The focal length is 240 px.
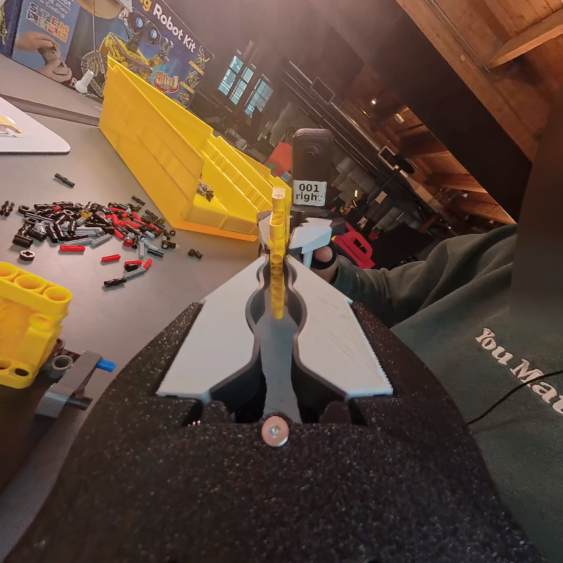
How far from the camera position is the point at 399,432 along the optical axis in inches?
2.19

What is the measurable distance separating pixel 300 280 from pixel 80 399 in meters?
0.106

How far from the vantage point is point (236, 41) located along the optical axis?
3.763 m

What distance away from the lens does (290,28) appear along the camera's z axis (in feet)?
12.229

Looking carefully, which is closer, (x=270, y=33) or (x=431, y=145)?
(x=270, y=33)

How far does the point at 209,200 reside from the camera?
47.5cm

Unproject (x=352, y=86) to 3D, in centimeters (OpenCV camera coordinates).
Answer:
(133.6, -366.6, 443.8)

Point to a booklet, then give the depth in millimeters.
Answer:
(27, 137), 256 millimeters

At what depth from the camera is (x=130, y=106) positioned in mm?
337

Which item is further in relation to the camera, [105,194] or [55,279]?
[105,194]

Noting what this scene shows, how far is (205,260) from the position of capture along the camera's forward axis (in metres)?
0.316

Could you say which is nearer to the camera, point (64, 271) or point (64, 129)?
point (64, 271)

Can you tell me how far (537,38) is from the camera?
2.288 metres

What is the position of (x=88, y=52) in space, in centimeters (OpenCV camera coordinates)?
(-34.7, -41.3, 42.5)

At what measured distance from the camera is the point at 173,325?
0.277ft

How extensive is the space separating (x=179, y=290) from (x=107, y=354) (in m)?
0.096

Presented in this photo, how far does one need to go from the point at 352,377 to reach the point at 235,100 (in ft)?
15.214

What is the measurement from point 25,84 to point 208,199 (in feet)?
0.954

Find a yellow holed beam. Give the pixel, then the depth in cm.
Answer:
(278, 274), 14.0 cm
